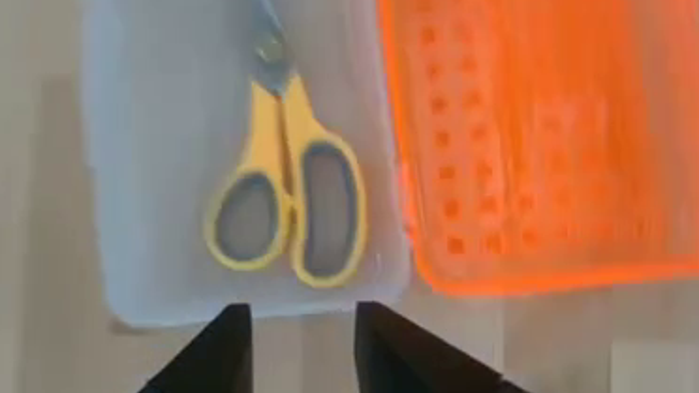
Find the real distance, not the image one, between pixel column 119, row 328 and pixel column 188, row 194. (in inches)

About 2.9 inches

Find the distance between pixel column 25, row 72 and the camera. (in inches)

About 11.7 inches

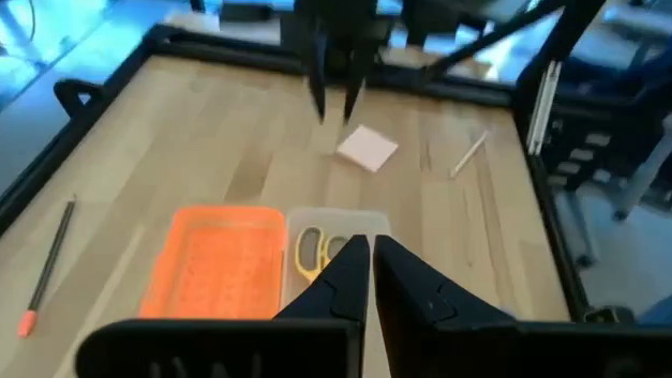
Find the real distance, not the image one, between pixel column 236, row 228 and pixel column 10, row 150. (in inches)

About 70.2 inches

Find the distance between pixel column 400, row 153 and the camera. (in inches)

About 22.7 inches

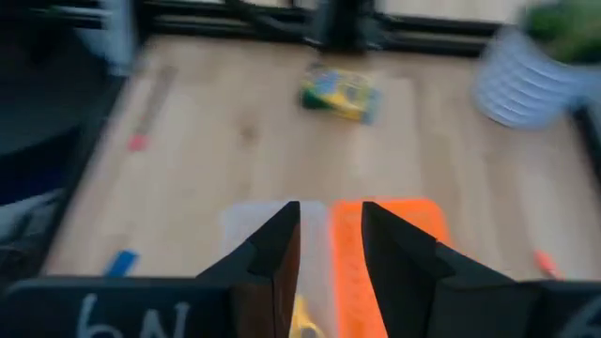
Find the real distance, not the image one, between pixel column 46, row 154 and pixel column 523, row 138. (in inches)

About 37.5 inches

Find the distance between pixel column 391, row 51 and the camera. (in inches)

About 21.1 inches

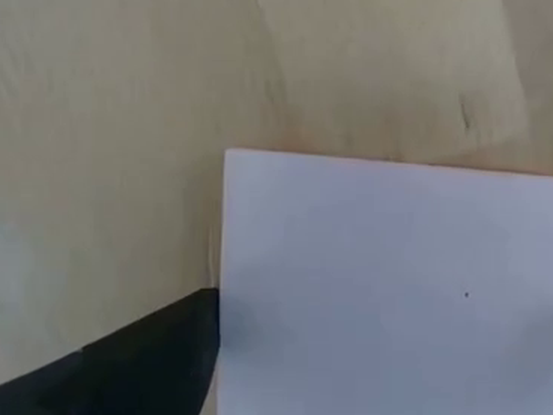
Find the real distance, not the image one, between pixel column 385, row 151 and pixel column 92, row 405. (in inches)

About 2.5 inches

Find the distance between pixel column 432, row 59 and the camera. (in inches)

About 3.5 inches

